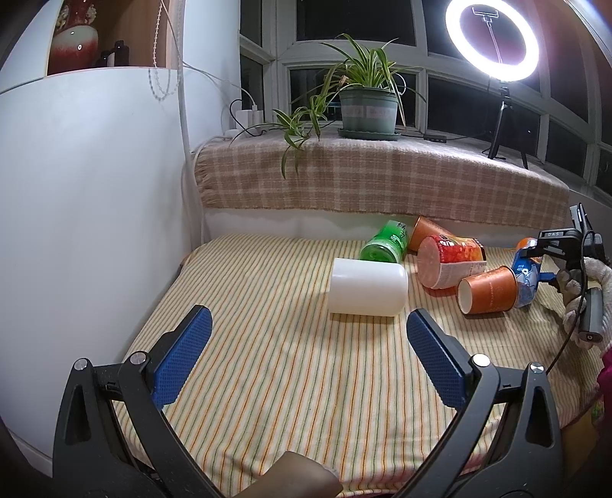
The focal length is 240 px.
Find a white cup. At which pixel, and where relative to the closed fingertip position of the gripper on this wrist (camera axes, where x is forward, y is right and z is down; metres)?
(367,287), offset (0.141, 0.074, 0.016)

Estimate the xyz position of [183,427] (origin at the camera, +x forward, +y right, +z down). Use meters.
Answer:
(0.163, -0.126, 0.188)

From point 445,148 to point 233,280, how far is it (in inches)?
20.60

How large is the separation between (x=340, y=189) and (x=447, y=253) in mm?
226

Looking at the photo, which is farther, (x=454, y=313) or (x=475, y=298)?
(x=454, y=313)

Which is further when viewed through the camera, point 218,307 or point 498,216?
point 498,216

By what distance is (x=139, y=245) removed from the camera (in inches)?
13.25

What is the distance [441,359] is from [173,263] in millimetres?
490

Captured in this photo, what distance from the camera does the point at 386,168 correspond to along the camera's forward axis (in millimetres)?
396

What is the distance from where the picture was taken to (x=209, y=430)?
16.5 cm

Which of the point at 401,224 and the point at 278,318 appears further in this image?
the point at 401,224

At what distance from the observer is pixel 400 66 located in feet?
2.63

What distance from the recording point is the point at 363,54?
37.8 cm

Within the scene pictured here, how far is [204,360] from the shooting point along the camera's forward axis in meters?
0.24

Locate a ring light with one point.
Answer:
[493,40]

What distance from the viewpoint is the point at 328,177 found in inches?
16.68

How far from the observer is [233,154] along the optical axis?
427mm

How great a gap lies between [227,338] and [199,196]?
337 millimetres

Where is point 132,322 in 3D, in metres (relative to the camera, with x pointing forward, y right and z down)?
(0.308, -0.299, 0.134)

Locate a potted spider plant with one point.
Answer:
(367, 104)
